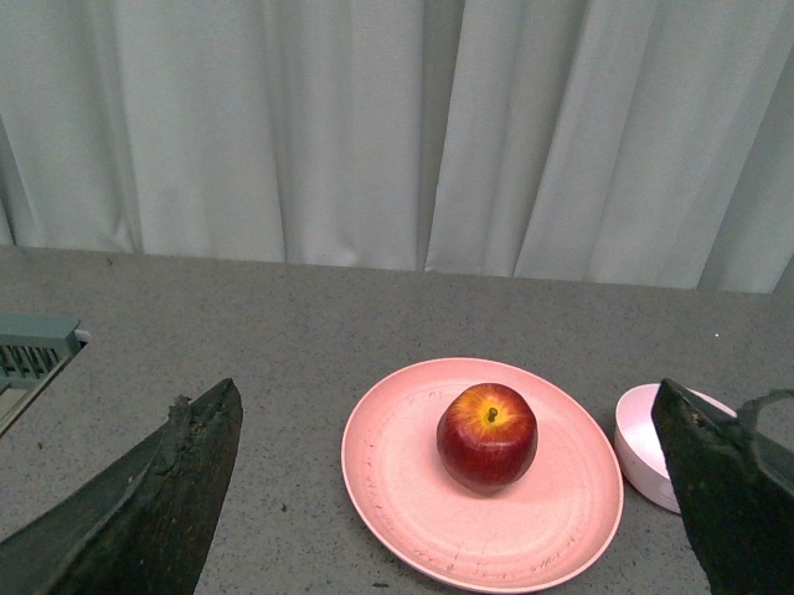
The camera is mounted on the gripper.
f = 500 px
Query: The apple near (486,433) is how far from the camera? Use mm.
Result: 370 mm
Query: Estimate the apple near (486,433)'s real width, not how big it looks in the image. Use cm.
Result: 8.2 cm
